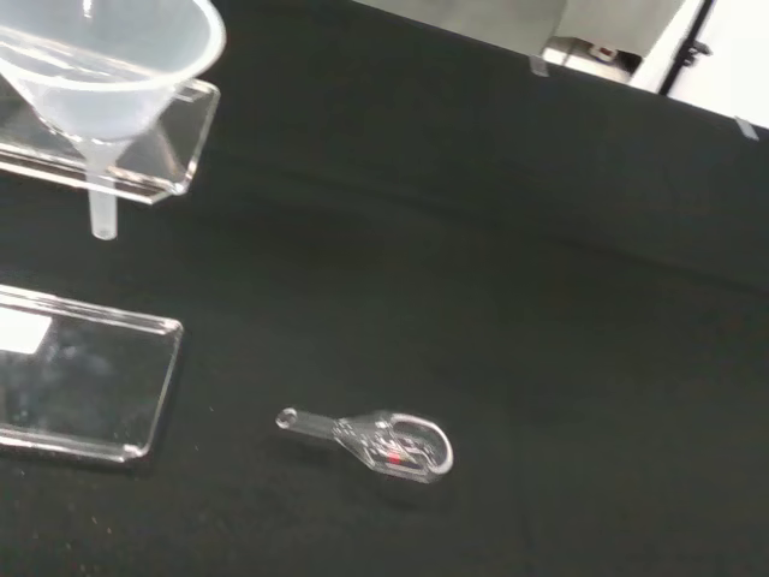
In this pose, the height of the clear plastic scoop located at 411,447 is 2.2 centimeters.
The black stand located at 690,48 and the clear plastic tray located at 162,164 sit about 108.7 centimeters from each other.
